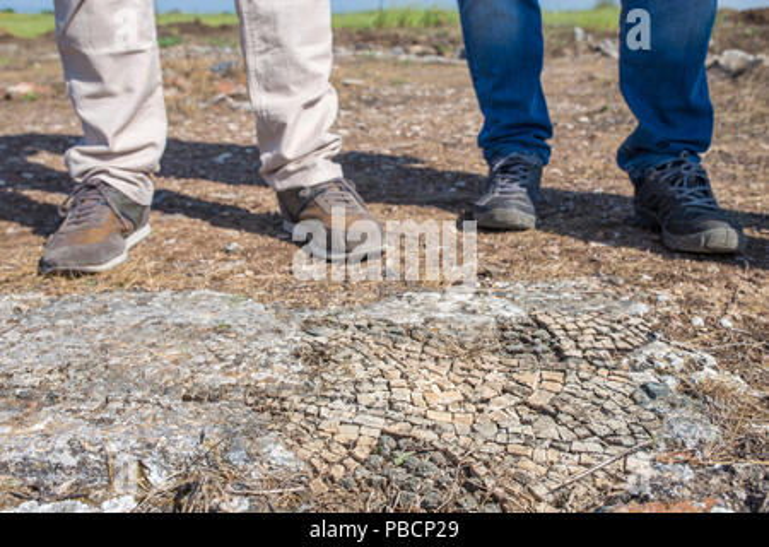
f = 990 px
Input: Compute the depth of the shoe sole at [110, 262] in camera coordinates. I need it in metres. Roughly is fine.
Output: 1.82
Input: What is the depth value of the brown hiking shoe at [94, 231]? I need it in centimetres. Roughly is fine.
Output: 183
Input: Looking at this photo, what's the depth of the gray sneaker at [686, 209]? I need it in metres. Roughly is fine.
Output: 1.87
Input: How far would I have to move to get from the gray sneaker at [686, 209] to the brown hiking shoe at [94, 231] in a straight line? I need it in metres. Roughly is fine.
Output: 1.11
